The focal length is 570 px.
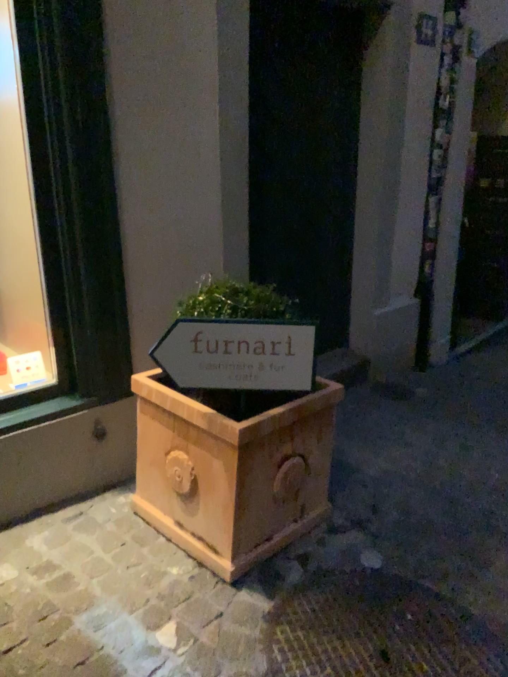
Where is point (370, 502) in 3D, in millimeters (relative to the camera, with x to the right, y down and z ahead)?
(481, 703, 2318)

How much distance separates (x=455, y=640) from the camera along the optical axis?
166 cm

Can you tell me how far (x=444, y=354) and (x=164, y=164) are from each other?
2.83 meters

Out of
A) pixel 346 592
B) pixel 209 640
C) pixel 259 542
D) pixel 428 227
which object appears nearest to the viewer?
pixel 209 640

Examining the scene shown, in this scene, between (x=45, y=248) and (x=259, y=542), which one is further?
(x=45, y=248)

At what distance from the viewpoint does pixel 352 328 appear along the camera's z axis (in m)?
3.73

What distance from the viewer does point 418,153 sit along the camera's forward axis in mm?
3557

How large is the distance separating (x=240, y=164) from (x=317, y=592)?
1805 millimetres

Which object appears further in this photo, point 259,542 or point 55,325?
point 55,325

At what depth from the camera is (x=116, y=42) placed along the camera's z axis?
2047 millimetres

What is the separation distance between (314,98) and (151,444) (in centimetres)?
215

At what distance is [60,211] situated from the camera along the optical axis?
206 centimetres

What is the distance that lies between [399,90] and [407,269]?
3.54 ft

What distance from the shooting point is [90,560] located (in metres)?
1.88

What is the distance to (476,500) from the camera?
7.84ft

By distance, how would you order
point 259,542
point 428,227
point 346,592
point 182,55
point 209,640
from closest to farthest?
point 209,640 < point 346,592 < point 259,542 < point 182,55 < point 428,227

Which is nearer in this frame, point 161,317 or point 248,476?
point 248,476

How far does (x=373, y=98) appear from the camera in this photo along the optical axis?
332 centimetres

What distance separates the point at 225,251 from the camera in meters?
2.64

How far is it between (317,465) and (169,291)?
38.5 inches

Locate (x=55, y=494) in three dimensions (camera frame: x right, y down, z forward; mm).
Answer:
(-773, 640, 2215)

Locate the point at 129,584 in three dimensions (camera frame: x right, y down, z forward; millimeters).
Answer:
(-388, 798, 1781)

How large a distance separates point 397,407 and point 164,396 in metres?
1.85
